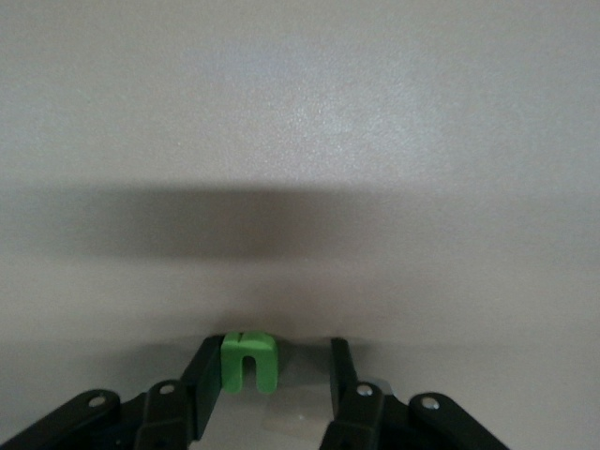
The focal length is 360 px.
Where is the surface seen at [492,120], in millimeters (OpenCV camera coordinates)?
(76, -42, 143)

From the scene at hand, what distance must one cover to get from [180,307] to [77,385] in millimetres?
58

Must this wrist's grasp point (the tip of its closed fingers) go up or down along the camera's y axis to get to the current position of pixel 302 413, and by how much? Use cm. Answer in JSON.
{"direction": "down", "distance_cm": 2.3}

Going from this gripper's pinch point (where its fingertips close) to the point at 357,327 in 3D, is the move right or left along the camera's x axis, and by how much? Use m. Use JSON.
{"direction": "right", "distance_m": 0.034}

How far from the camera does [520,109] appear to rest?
5.63 inches

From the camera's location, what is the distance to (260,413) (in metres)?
0.159

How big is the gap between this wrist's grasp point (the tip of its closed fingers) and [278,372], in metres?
0.008

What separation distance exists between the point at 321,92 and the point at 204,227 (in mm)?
71

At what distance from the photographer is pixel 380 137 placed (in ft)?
0.471

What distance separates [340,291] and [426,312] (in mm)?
38

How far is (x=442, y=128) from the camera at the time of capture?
14.3 cm

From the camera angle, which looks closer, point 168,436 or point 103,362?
point 168,436

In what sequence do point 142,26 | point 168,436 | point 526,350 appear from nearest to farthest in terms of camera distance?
1. point 168,436
2. point 142,26
3. point 526,350

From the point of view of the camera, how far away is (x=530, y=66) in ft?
0.462

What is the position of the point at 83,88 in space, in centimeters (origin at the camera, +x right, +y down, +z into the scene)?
(-8.5, -5.3, 13.9)

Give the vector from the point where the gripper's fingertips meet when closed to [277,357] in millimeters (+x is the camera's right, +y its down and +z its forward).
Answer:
(1, -7, -17)

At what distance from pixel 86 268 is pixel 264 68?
108 mm

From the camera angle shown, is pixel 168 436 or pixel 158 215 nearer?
pixel 168 436

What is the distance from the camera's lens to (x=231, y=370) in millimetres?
145

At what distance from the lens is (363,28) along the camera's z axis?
0.138 meters

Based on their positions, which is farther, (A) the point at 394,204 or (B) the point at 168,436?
(A) the point at 394,204

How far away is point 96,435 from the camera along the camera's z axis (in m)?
0.098

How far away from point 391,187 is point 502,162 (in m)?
0.046

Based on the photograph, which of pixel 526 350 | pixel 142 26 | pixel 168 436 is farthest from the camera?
pixel 526 350

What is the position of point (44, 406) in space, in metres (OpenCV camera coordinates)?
(-0.112, 0.078, 0.156)

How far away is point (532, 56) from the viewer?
0.461 ft

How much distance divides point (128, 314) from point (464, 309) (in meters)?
0.142
